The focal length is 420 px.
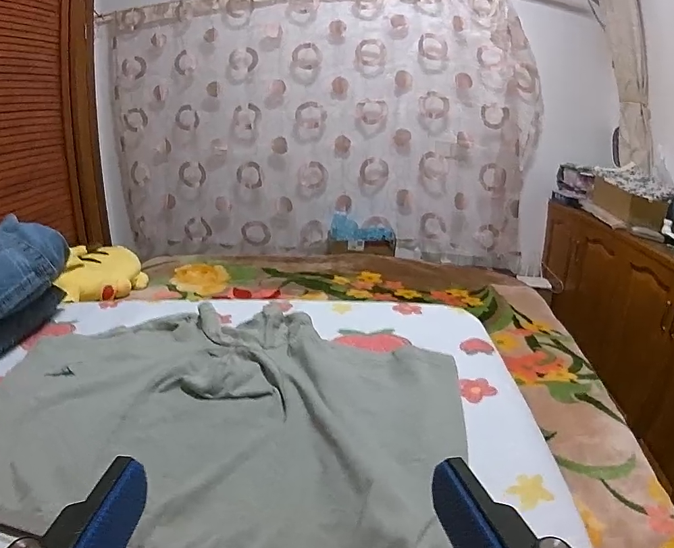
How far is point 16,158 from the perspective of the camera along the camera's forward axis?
1.039m

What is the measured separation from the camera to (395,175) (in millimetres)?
2232

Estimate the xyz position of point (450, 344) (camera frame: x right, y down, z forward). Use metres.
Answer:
(0.115, 0.068, 0.432)

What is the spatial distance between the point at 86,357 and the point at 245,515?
0.894 feet

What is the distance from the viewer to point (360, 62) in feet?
6.880

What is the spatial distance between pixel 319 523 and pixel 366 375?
6.65 inches

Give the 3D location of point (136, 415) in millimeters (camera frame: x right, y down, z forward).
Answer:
(-154, 106, 300)

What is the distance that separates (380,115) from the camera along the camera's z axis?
2.165m

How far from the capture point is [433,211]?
224.0cm

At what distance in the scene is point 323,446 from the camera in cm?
28.5

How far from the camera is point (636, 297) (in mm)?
1335

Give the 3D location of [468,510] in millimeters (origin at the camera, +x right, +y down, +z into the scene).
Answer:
(33, 54, 90)

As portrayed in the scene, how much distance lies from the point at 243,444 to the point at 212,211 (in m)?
2.297

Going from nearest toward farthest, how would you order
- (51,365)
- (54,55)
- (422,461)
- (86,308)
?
(422,461) < (51,365) < (86,308) < (54,55)

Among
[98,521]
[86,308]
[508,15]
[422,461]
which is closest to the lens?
[98,521]

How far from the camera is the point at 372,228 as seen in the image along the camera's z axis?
2.310m

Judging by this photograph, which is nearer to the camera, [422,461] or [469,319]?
[422,461]

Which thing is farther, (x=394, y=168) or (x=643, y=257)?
(x=394, y=168)

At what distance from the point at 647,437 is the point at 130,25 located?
3189mm

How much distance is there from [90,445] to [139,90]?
256.8cm

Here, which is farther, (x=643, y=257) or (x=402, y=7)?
(x=402, y=7)

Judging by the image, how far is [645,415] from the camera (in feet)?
3.844

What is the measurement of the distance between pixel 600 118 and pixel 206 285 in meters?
2.160
